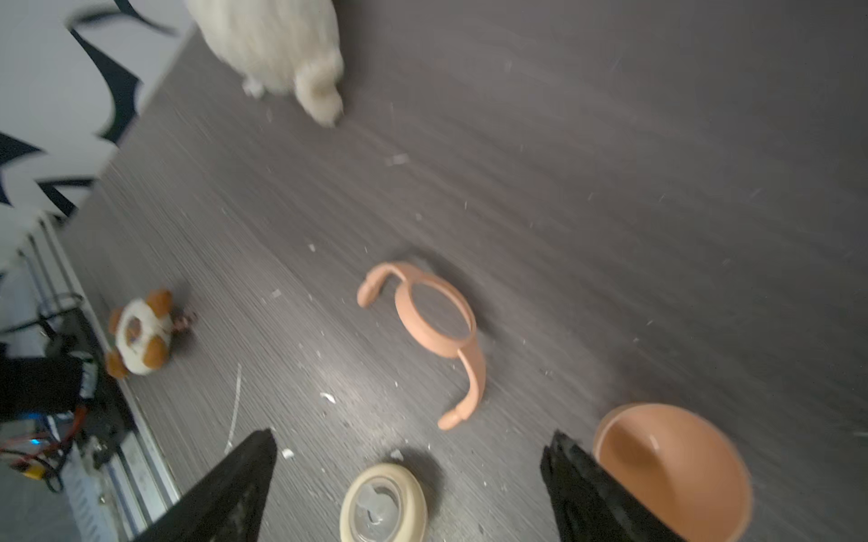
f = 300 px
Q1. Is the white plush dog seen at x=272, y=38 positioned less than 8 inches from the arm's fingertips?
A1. No

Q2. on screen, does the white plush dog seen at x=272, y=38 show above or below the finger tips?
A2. Above

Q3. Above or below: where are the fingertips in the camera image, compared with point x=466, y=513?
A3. Above

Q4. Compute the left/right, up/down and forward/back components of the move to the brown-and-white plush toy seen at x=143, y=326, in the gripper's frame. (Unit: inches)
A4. 12 inches left / 4 inches down / 8 inches forward

